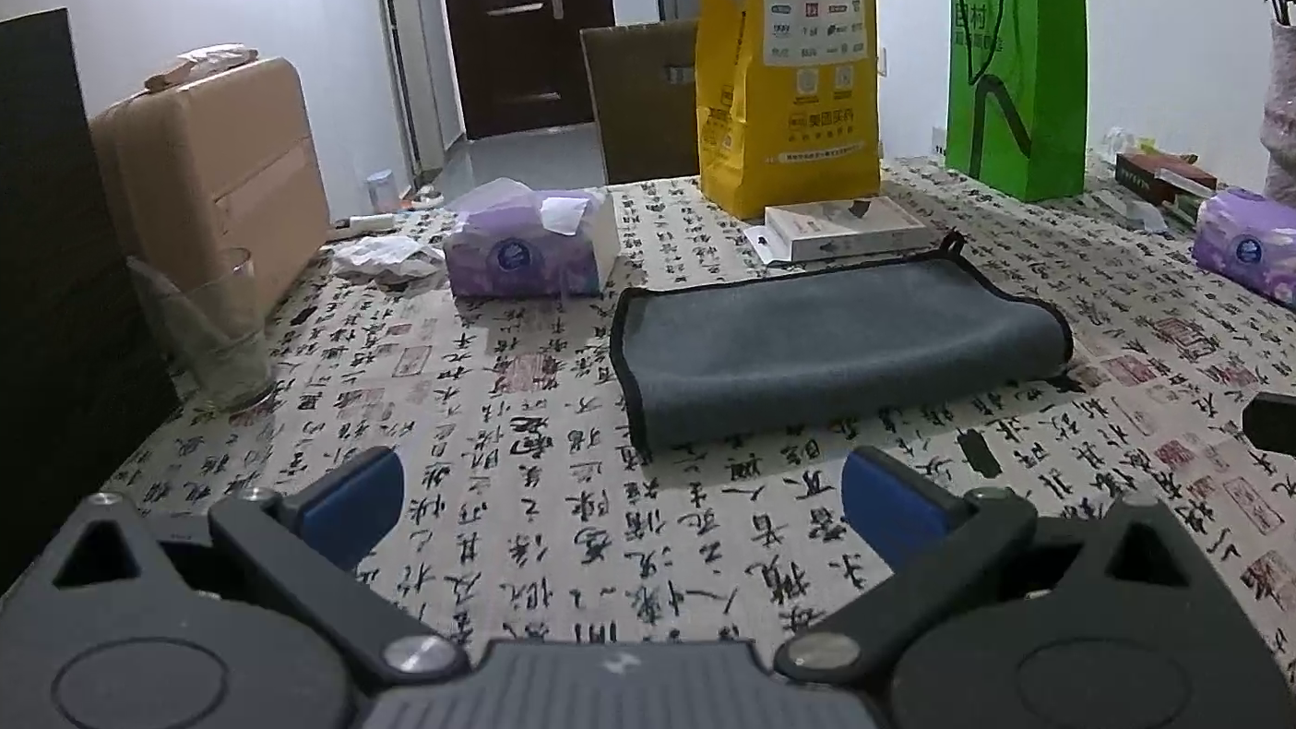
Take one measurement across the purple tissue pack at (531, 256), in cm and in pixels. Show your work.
Physical size ~ 8.9 cm
Endpoints: (531, 189), (531, 296)
Size in pixels = 296 - 189 = 107 px
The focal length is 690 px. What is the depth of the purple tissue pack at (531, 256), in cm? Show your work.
Distance from the camera = focal length * physical size / size in pixels = 690 * 8.9 / 107 = 57.4 cm
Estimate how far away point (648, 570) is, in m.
0.30
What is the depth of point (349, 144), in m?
2.84
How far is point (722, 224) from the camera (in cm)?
69.8
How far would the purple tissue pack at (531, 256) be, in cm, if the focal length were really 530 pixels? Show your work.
Distance from the camera = focal length * physical size / size in pixels = 530 * 8.9 / 107 = 44.1 cm
